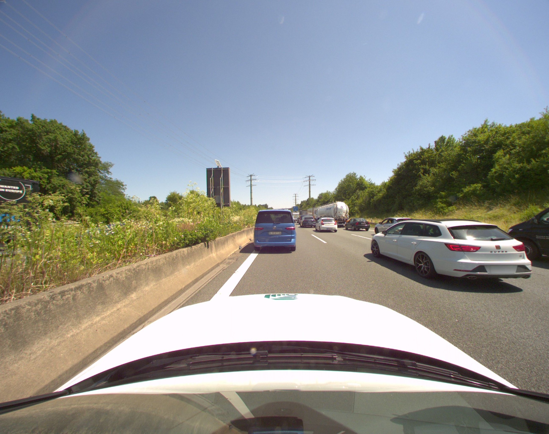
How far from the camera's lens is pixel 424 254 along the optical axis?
16.5ft

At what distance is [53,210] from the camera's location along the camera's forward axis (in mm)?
2227

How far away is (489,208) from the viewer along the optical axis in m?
19.6

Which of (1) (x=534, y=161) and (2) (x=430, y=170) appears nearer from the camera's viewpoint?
(1) (x=534, y=161)

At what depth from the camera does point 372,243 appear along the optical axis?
7.92m

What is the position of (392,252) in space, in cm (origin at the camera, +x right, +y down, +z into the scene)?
(359, 114, 648)

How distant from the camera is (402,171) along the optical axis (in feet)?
114

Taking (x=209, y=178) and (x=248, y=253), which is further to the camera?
(x=209, y=178)

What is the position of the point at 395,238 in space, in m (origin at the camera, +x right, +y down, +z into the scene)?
(3.60, 0.67, 6.28)

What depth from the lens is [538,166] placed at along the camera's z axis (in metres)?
17.3

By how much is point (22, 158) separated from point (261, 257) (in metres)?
52.3

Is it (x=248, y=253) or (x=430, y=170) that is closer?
(x=248, y=253)

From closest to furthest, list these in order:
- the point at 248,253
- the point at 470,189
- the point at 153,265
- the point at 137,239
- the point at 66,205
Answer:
1. the point at 66,205
2. the point at 153,265
3. the point at 137,239
4. the point at 248,253
5. the point at 470,189

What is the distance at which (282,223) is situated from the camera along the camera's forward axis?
28.4ft

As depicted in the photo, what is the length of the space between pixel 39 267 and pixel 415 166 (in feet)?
131

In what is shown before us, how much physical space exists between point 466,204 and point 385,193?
19.7 meters

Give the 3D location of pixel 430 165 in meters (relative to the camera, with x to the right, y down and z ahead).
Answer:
(24.01, -7.89, 32.52)

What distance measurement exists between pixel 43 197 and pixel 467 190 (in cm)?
3147

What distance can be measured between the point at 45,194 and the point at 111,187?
68.7 m

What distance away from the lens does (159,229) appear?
4502mm

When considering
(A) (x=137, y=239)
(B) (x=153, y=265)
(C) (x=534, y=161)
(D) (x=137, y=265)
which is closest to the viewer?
(D) (x=137, y=265)

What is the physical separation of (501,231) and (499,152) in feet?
85.7

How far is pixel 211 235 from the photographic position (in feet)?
21.7
